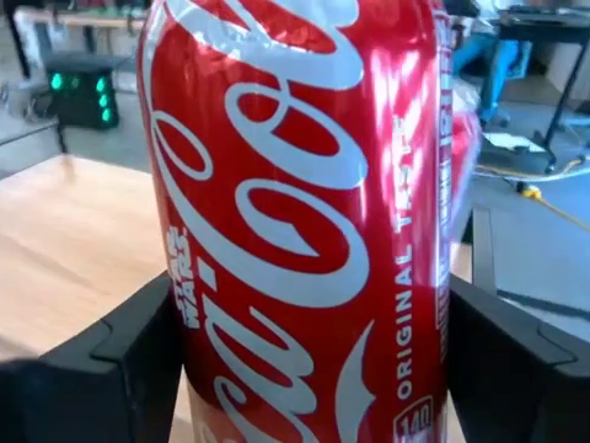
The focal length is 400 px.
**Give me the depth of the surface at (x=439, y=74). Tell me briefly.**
7 centimetres from the camera.

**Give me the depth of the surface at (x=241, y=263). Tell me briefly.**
7 centimetres from the camera.

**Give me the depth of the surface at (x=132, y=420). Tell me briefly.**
7 centimetres from the camera.

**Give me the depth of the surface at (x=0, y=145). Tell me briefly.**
274 centimetres from the camera.

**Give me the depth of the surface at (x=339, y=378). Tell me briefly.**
7 centimetres from the camera.

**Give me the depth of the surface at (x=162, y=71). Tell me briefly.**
7 centimetres from the camera.

